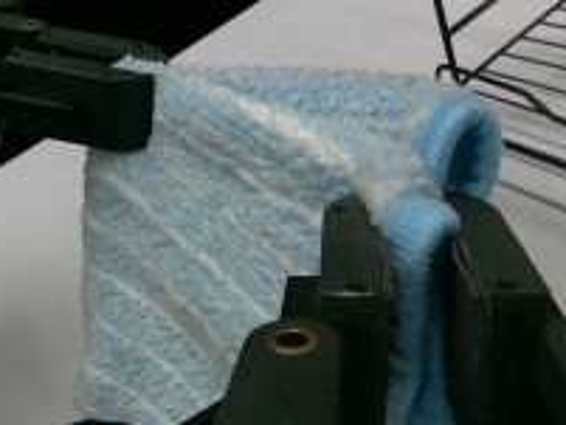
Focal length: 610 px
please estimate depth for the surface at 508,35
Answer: 40.6 cm
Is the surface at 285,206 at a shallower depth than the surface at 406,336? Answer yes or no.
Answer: No
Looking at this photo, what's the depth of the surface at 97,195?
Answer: 18.9 cm
